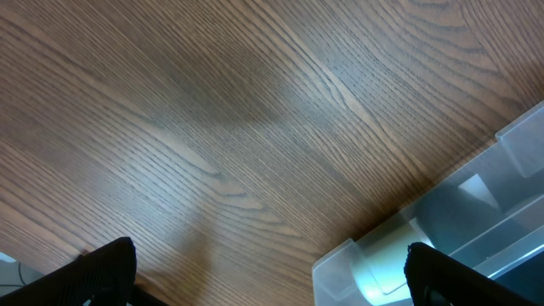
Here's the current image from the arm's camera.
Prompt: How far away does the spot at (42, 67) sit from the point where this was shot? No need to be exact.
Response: 27cm.

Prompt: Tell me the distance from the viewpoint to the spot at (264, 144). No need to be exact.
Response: 30cm.

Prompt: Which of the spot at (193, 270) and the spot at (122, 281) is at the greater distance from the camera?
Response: The spot at (193, 270).

